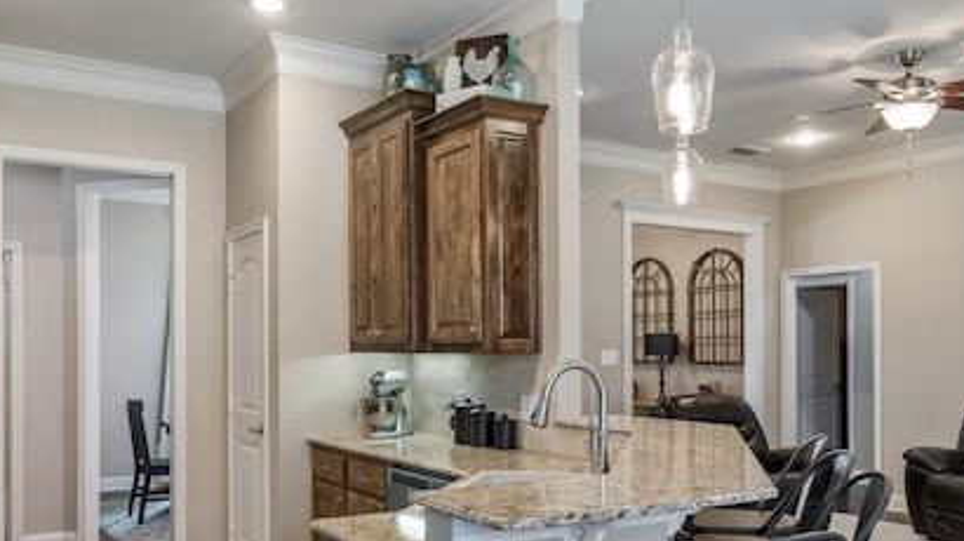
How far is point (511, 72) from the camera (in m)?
3.93
